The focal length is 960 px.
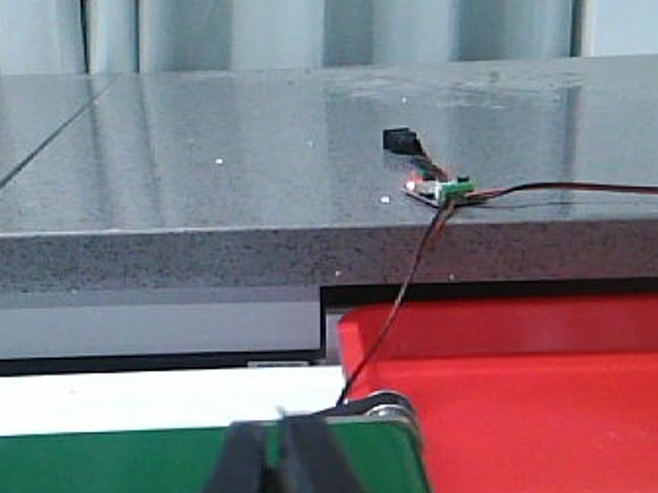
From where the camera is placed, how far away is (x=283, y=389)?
58.3cm

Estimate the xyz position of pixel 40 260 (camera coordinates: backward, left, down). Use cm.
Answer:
(-57.2, 17.3, 0.8)

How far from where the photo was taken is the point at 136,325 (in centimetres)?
60.3

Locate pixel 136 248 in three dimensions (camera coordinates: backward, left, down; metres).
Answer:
(-0.572, 0.115, 0.001)

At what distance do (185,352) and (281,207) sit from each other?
0.111m

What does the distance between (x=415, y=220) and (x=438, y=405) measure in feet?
0.357

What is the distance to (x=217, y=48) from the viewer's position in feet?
4.031

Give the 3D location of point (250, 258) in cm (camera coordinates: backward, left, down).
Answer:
(-57.8, 4.7, 0.7)

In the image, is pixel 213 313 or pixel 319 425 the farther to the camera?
pixel 213 313

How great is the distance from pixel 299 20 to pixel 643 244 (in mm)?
711

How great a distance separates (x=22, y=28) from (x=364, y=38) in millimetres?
425

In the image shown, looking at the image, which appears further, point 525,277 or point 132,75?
point 132,75

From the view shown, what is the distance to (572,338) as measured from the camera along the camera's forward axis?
1.998ft

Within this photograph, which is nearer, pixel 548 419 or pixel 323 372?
pixel 548 419

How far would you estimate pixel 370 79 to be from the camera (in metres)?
1.082

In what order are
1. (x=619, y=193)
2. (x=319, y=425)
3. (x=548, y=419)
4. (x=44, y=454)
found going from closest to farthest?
(x=319, y=425), (x=44, y=454), (x=548, y=419), (x=619, y=193)

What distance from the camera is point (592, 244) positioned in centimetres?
58.2

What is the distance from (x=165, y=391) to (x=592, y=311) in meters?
0.264

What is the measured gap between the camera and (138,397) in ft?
1.898

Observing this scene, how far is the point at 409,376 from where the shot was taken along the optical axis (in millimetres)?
594

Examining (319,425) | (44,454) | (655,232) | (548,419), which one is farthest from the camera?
(655,232)

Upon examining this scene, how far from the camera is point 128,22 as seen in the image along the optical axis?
3.829 feet

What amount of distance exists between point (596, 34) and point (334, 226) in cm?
75.7
